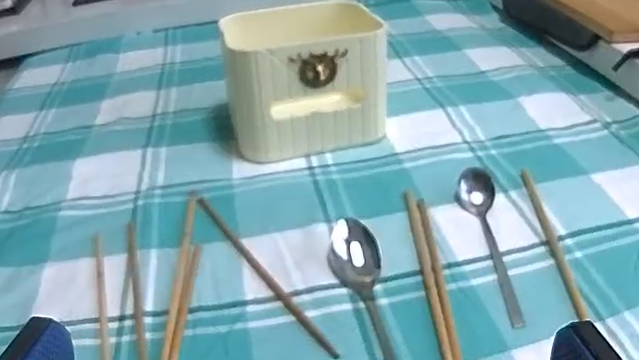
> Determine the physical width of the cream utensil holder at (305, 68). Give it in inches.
6.2 in
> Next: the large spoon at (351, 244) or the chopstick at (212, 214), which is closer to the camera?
the large spoon
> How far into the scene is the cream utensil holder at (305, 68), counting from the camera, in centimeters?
53.8 cm
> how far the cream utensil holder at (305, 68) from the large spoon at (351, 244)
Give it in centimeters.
18.8 cm
